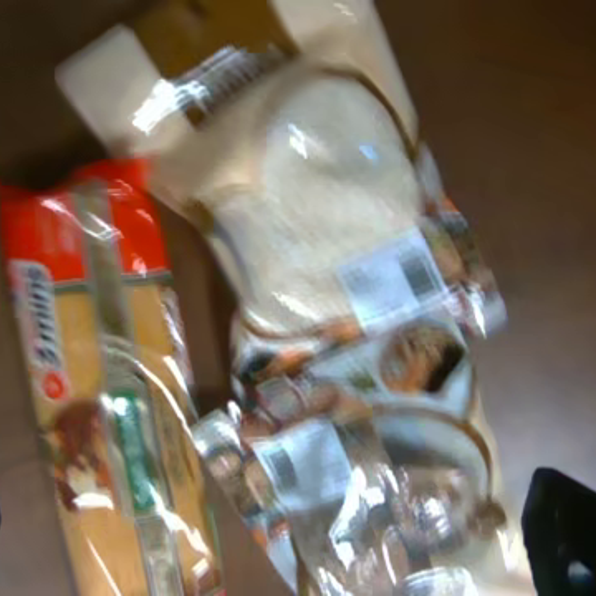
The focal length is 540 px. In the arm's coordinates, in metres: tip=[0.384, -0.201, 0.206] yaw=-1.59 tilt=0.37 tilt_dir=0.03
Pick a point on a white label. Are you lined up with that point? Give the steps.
White label: at (393, 280)
Spot straight below the gripper: (270, 342)
Gap right in the picture ≈ 0.064 m
Gap up in the picture ≈ 0.033 m
Picture right, in the arm's axes = (cos(yaw), sin(yaw)) = (cos(-1.59), sin(-1.59)) = (-0.019, -1.000)
Picture up, in the arm's axes = (-sin(yaw), cos(yaw)) = (1.000, -0.019)
Move = gap right * picture right + gap up * picture up = 0.064 * (-0.019, -1.000) + 0.033 * (1.000, -0.019) = (0.032, -0.065) m
Goal = tip + move = (0.384, -0.201) + (0.032, -0.065) = (0.416, -0.266) m
Length of the move = sqrt(0.032^2 + (-0.065)^2) = 0.072 m
Lined up (within 0.02 m)? 0.072 >= 0.02, so no
